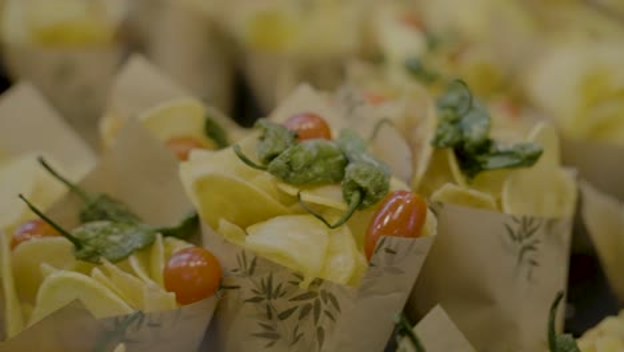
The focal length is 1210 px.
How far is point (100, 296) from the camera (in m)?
0.506
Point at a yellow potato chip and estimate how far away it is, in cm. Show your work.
Position in the image: (232, 200)
Edge pixels: (187, 191), (288, 212)
Size in pixels = √((288 - 187)² + (212 - 191)²) = 103 px
Real size ≈ 4.6 cm
Distance = focal length × real size / size in pixels = 1210 × 4.6 / 103 = 54.0 cm
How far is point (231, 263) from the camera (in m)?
0.519
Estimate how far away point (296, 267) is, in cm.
50.1
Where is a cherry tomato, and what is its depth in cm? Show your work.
Position in the image: (396, 219)
Edge pixels: (364, 244), (423, 199)
Size in pixels = √((423 - 364)² + (244 - 199)²) = 74 px
Real size ≈ 3.1 cm
Distance = focal length × real size / size in pixels = 1210 × 3.1 / 74 = 50.7 cm
